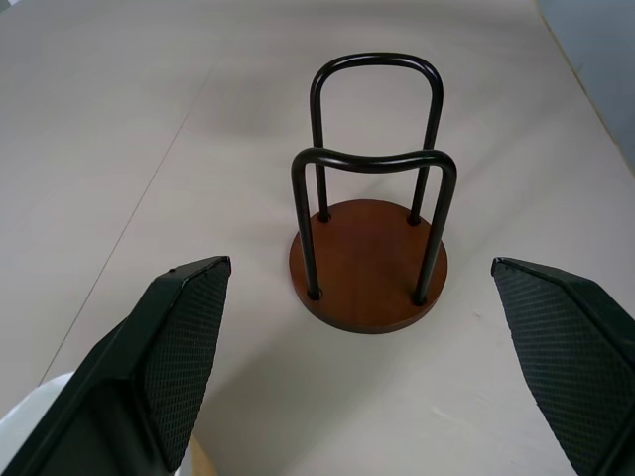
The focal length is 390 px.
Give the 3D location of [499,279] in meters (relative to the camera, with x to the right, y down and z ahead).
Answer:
(0.048, 0.010, 0.102)

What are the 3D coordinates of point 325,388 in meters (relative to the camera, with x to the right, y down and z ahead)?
(0.005, 0.085, 0.223)

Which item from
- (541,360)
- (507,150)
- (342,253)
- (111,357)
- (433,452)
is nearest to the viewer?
(111,357)

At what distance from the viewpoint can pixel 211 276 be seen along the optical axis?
0.299ft

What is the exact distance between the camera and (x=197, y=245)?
0.290m

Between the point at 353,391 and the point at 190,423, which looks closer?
the point at 190,423

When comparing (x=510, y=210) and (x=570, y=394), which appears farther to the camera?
(x=510, y=210)

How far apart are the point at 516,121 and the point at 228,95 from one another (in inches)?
11.20

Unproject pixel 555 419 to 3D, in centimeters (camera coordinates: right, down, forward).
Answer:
(4.8, 3.6, 7.7)

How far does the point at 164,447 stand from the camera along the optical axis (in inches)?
2.61

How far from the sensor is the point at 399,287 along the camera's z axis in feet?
0.776

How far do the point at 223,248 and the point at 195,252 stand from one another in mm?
21

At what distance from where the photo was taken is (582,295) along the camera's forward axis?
0.240ft

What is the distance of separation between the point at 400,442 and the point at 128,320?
180 mm

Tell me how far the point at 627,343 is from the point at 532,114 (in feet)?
1.140

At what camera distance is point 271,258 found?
0.913 feet

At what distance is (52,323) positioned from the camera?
0.265 metres

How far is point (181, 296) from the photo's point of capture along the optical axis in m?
0.073

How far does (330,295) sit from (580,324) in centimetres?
17.3

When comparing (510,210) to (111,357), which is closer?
(111,357)

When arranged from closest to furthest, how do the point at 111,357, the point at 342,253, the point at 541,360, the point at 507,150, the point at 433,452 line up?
1. the point at 111,357
2. the point at 541,360
3. the point at 433,452
4. the point at 342,253
5. the point at 507,150

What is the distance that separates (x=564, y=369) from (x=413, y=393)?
15.4 centimetres

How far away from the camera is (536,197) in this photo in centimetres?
28.7
